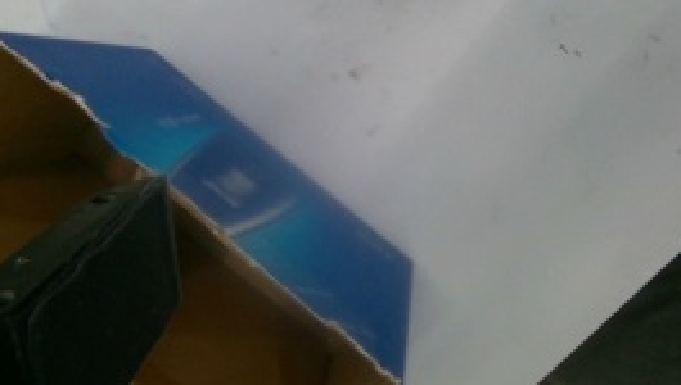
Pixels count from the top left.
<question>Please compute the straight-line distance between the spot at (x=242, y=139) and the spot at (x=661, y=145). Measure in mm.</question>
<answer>287</answer>
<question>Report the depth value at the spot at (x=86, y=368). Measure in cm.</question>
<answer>7</answer>
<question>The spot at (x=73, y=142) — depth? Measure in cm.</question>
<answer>41</answer>
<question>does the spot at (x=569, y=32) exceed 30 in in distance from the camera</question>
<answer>No.</answer>
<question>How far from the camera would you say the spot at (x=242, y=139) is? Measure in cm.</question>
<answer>37</answer>
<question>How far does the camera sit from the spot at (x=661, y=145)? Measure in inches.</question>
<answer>15</answer>
